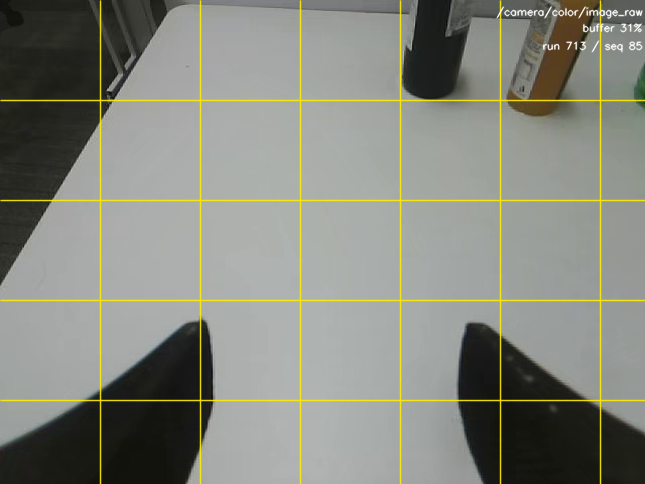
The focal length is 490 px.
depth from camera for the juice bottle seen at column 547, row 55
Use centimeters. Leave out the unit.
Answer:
46.4
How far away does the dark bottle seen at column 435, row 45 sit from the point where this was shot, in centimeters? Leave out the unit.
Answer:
48.4
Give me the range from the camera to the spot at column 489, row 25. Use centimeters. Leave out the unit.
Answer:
62.5
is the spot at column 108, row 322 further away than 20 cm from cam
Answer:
Yes
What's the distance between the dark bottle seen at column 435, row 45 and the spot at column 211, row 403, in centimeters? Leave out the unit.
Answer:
44.6
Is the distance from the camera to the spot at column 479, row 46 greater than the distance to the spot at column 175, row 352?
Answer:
Yes
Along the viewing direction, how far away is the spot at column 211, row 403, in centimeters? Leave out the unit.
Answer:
12.0
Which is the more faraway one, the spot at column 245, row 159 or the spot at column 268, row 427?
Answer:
spot at column 245, row 159
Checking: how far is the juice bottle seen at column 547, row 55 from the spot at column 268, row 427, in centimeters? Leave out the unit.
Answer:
40.3
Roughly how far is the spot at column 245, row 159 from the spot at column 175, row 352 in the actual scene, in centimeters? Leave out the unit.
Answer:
38.2
